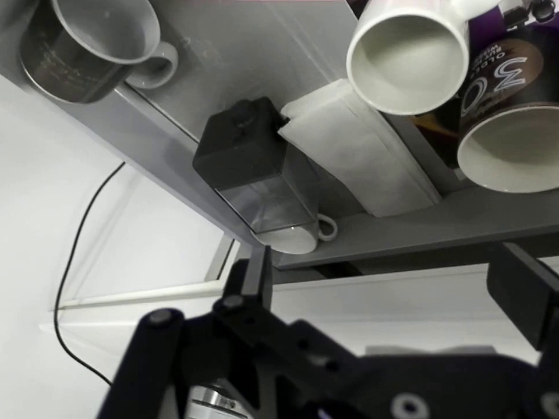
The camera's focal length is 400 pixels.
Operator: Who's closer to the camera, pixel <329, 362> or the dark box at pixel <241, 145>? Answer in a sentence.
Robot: In this photo, of pixel <329, 362> and the dark box at pixel <241, 145>, the one closer to the camera is pixel <329, 362>.
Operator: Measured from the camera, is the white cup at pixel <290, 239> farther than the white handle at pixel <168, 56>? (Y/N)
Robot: Y
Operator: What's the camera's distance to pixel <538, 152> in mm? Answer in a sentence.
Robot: Relative to the camera, pixel <538, 152> sits at a depth of 291 mm.
